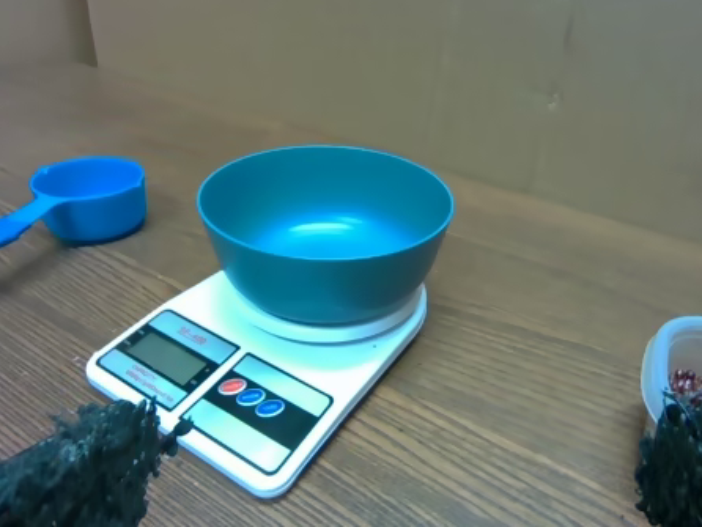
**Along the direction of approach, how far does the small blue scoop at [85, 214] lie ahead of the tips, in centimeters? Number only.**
31.8

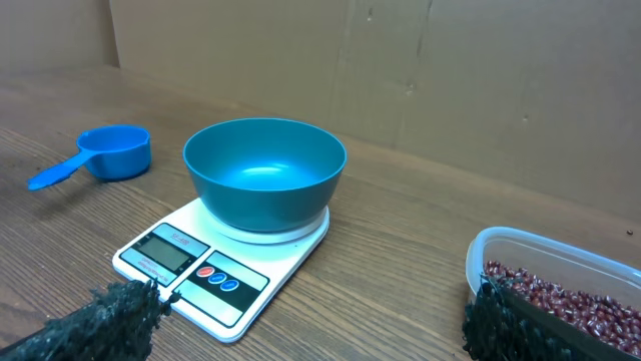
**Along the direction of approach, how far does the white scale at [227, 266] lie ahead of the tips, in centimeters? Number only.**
17.1

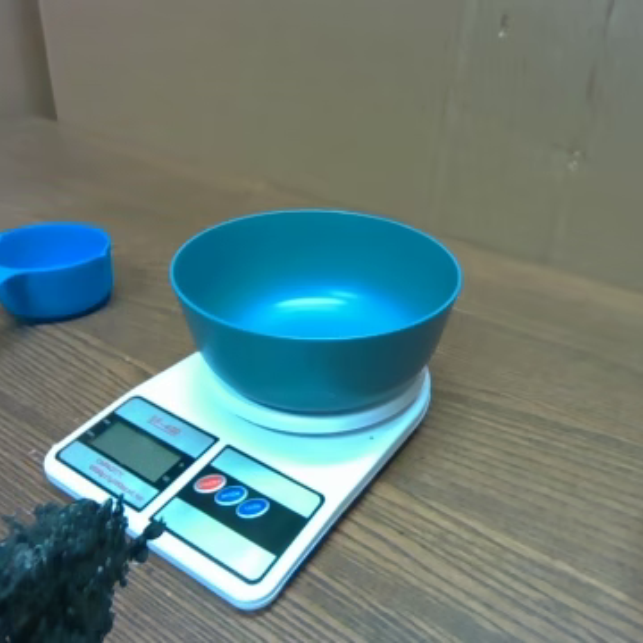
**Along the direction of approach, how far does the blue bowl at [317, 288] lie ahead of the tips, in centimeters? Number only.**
31.9

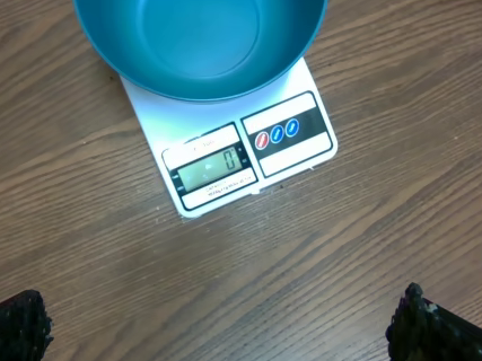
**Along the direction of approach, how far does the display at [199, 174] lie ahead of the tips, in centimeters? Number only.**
21.2

